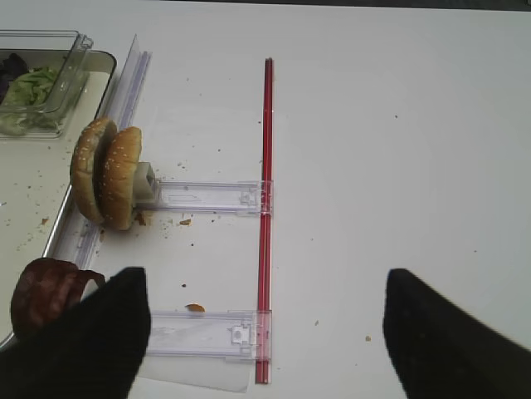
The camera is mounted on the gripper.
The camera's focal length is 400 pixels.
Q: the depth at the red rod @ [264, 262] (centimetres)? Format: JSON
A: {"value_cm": 37}
